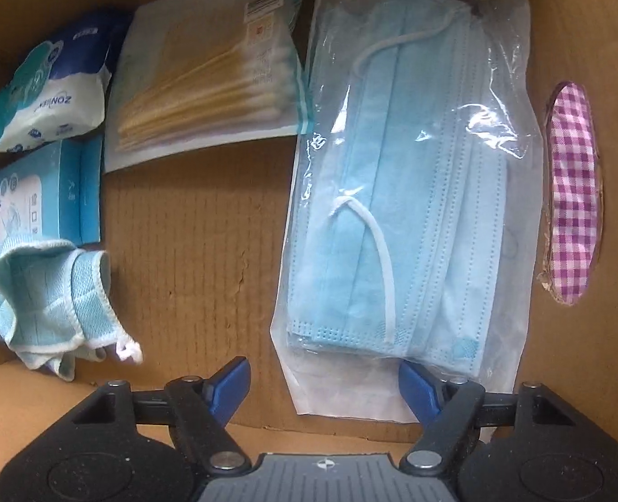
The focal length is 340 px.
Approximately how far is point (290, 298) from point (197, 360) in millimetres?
69

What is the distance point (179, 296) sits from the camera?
163 mm

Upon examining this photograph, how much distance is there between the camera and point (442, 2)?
0.361 feet

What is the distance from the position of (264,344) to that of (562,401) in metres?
0.127

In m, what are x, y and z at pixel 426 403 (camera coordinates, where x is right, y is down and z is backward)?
(0.037, 0.048, -0.095)

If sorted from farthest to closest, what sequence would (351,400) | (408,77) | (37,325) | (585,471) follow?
(37,325) → (351,400) → (408,77) → (585,471)

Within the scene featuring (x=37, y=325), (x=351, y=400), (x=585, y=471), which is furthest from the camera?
(x=37, y=325)

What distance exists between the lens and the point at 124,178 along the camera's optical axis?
0.166m

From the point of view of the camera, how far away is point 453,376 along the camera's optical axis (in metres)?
0.118

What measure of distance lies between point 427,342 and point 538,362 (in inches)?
1.76

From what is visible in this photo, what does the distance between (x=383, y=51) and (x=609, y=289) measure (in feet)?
0.390

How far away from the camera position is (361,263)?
12.8 cm

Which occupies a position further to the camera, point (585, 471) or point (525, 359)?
point (525, 359)

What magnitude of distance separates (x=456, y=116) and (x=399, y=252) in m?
0.058

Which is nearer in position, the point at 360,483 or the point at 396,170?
the point at 360,483

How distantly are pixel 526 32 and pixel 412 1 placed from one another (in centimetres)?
5.2

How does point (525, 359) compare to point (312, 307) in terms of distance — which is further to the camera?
point (312, 307)

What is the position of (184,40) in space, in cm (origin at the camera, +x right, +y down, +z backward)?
(-6.6, -11.1, -14.3)

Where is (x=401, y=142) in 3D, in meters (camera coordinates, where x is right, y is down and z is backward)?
(0.035, -0.042, -0.122)

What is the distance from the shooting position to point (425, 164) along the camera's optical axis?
120mm

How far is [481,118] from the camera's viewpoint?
10.9cm

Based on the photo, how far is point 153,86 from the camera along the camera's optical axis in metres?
0.150

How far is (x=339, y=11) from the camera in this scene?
0.125 metres
